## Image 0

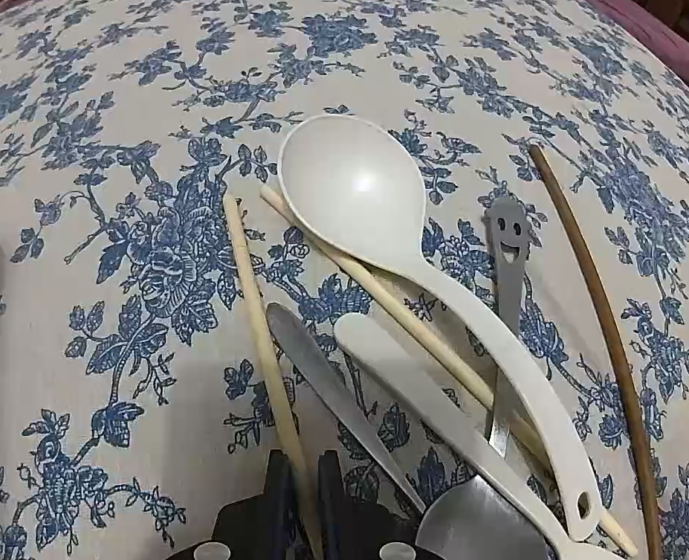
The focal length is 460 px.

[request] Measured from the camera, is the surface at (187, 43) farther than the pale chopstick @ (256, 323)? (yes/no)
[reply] yes
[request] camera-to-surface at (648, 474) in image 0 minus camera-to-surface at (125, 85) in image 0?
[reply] approx. -10.4 centimeters
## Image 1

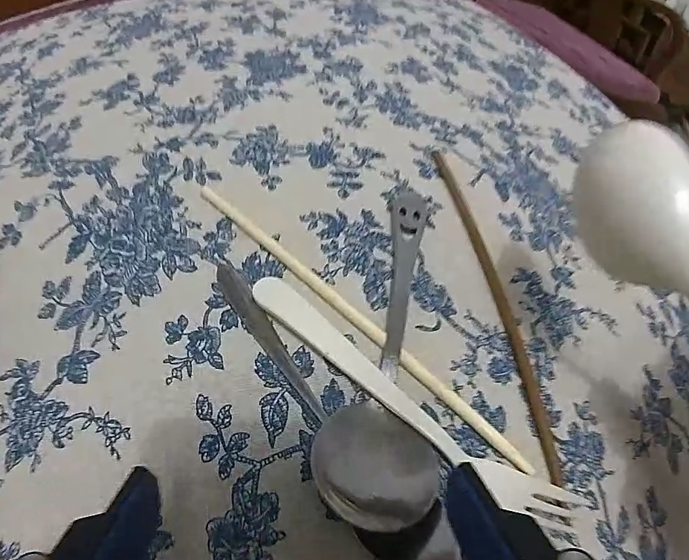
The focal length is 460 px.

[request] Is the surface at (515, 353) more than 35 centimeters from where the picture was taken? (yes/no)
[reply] no
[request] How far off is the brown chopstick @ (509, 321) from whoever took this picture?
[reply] approx. 19.3 centimeters
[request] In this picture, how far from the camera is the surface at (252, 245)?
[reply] approx. 20.0 centimeters
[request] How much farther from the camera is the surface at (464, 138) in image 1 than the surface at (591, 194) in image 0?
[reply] 8.4 centimeters
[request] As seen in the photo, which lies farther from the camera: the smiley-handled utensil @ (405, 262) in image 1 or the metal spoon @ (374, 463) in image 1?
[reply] the smiley-handled utensil
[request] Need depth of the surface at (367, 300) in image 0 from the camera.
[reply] approx. 15.8 centimeters
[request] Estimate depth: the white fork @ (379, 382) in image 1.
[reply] approx. 16.3 centimeters
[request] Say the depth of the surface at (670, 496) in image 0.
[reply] approx. 12.4 centimeters
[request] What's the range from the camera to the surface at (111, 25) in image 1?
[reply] approx. 37.6 centimeters
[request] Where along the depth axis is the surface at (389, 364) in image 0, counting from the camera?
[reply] approx. 13.8 centimeters
